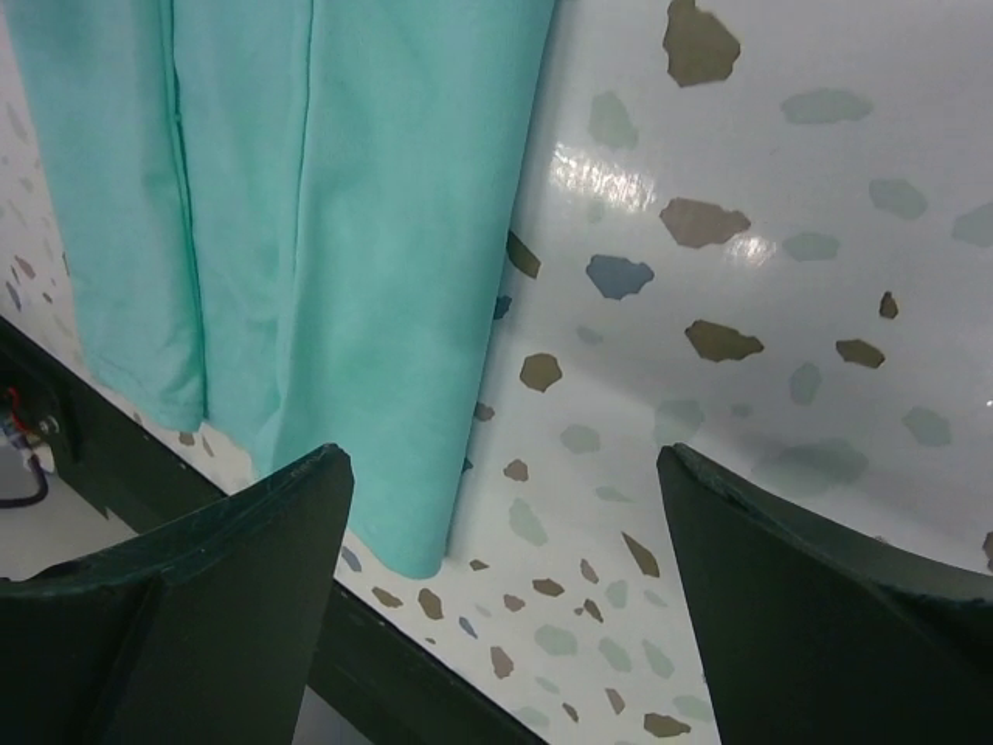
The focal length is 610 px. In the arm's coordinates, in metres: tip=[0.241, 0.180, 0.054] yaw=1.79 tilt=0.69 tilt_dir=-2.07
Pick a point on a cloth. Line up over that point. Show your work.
Cloth: pixel (301, 306)
Going straight down, the gripper lands at: (585, 385)
Gap right in the picture ≈ -0.103 m
Gap up in the picture ≈ 0.012 m
Picture right, in the arm's axes = (cos(yaw), sin(yaw)) = (cos(1.79), sin(1.79)) = (-0.217, 0.976)
Picture up, in the arm's axes = (-sin(yaw), cos(yaw)) = (-0.976, -0.217)
Move = gap right * picture right + gap up * picture up = -0.103 * (-0.217, 0.976) + 0.012 * (-0.976, -0.217) = (0.011, -0.103) m
Target = tip + move = (0.241, 0.180) + (0.011, -0.103) = (0.252, 0.077) m
Distance to move = sqrt(0.011^2 + (-0.103)^2) = 0.104 m
Lined up already (within 0.02 m)? 0.104 >= 0.02, so no
